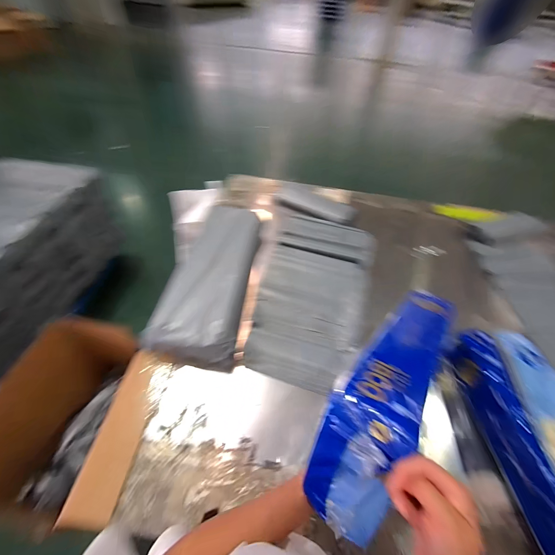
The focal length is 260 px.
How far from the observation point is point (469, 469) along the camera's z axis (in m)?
0.673

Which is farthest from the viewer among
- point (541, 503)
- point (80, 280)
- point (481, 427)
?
point (80, 280)

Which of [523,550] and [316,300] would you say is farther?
[316,300]

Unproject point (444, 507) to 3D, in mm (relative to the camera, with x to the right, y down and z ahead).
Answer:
(155, 213, 242)

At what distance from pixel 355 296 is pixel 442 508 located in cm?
74.6

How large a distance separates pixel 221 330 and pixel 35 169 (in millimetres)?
1565

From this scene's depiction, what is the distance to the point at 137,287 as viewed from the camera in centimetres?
195.9

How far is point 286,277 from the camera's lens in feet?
3.426

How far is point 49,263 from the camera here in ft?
4.482

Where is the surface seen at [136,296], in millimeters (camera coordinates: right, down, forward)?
(-1056, 144, 1953)

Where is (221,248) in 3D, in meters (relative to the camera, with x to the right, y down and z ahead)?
(-0.196, -0.102, 0.924)

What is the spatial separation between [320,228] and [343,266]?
1.033 ft

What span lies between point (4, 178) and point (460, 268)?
2.289m

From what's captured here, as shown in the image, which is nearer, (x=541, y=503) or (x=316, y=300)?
(x=541, y=503)

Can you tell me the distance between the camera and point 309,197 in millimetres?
1368

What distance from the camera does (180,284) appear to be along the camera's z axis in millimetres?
787

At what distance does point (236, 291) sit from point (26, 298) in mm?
1158

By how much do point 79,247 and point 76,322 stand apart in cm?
106.4

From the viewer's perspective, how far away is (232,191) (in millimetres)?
1384

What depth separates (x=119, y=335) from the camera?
0.851 m

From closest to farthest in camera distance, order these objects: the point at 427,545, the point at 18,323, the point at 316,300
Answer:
the point at 427,545, the point at 316,300, the point at 18,323

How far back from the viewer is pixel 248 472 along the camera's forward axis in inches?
24.12

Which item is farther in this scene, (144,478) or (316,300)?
(316,300)
